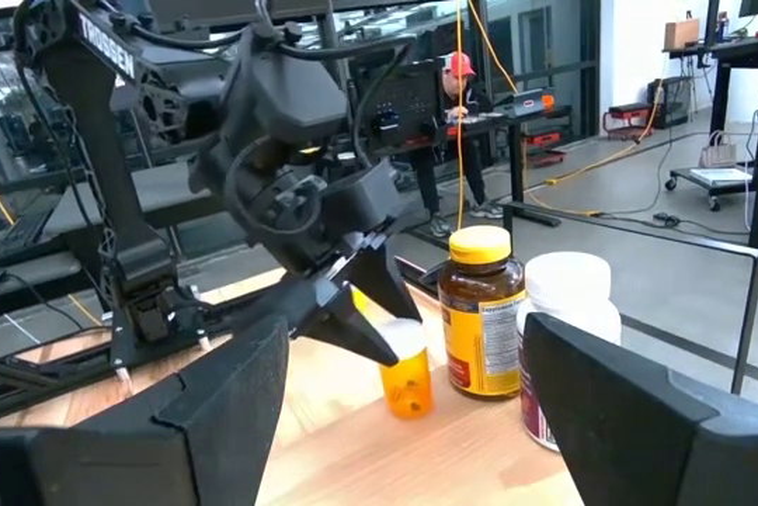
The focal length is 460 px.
Q: How far must the end effector move forward until its tips are level with the white bottle?
A. 16.7 cm B. 8.8 cm
A: A. 16.7 cm
Q: What distance is the yellow cap at (477, 243) from the robot's fingertips?
A. 11.4 cm B. 24.9 cm
A: B. 24.9 cm
Q: Which way is the white bottle from the fingertips, left or right, and how far?
A. left by 11.2 cm B. right by 11.2 cm
A: B. right by 11.2 cm
